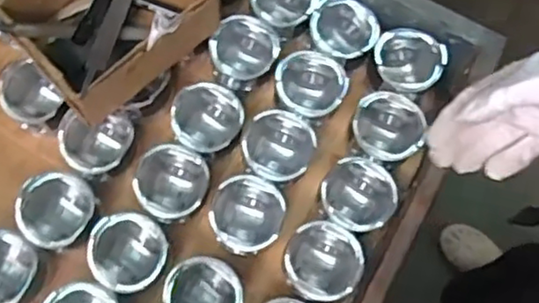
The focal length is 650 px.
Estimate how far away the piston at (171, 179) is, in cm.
75.7
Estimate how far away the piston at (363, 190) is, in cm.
75.5
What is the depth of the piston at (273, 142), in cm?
77.9
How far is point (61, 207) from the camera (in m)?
0.709
